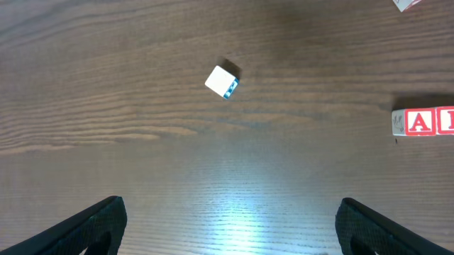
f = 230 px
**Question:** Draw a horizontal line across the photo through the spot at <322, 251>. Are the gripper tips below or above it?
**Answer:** above

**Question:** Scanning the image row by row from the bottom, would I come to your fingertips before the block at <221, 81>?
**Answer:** yes

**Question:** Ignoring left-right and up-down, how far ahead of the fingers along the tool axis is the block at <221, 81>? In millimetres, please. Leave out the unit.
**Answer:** 222

